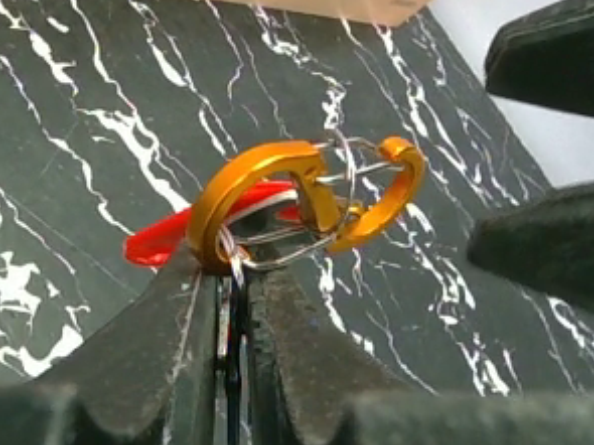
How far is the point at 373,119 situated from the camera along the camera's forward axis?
1.743 feet

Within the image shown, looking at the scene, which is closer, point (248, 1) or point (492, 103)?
point (248, 1)

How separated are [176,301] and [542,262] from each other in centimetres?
5.8

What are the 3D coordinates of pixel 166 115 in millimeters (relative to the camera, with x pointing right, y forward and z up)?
(-66, 391, 54)

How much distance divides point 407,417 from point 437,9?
0.701 m

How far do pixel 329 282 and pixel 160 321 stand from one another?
323 mm

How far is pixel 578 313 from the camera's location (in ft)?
1.996

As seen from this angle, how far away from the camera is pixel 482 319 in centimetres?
51.2

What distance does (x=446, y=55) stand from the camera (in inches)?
26.13

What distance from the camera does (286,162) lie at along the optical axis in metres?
0.120

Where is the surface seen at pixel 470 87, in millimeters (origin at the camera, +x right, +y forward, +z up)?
(144, 666, 114)

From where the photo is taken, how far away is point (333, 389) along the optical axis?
8.1 centimetres

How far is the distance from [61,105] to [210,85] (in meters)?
0.103

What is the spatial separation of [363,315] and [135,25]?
196mm

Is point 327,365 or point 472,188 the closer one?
point 327,365

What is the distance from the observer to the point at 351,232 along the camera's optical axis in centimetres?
14.0

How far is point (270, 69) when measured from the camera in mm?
475

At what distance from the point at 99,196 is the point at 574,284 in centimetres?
24.8

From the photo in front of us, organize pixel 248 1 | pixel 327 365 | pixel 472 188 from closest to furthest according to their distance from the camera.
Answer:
pixel 327 365 < pixel 248 1 < pixel 472 188

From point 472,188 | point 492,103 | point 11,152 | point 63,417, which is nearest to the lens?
point 63,417

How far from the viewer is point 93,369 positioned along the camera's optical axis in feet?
0.279

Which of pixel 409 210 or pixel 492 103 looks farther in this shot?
pixel 492 103

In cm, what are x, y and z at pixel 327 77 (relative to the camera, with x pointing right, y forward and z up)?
(2.0, 51.5, 9.5)
